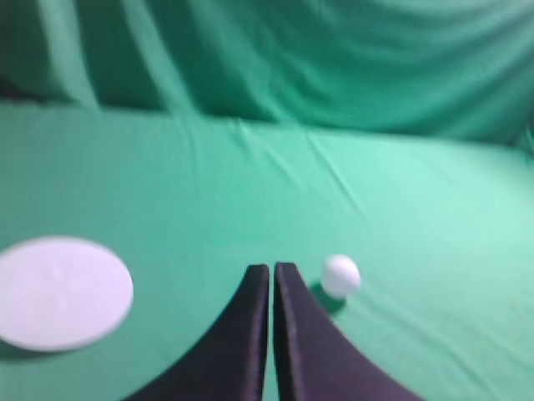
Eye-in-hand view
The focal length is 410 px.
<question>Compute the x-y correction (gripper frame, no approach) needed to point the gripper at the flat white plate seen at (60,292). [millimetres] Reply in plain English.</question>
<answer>It's 177 millimeters left and 135 millimeters down in the gripper's frame.</answer>
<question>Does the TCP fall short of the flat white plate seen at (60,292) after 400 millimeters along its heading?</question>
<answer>nope</answer>
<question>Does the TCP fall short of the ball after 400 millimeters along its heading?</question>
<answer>nope</answer>
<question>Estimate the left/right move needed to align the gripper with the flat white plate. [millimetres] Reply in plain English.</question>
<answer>About 177 millimeters left.</answer>
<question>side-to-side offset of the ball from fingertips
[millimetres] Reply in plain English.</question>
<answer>68 millimeters right or so.</answer>
